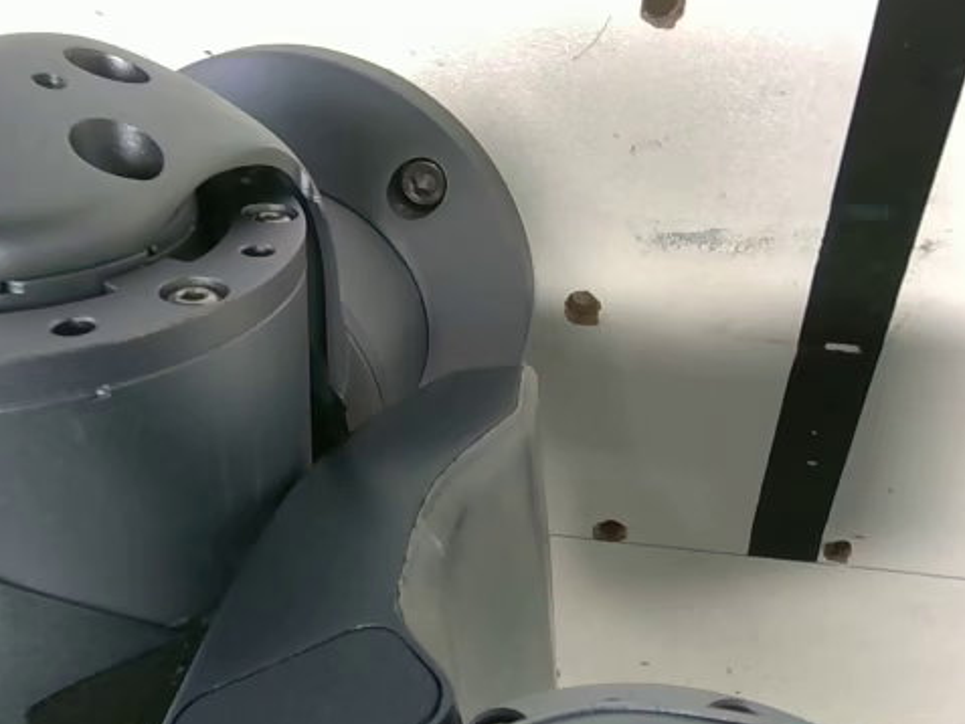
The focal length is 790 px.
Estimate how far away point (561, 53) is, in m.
0.160
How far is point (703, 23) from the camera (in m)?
0.155
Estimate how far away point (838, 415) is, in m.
0.201
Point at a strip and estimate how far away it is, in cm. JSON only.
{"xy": [933, 1], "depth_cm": 14.8}
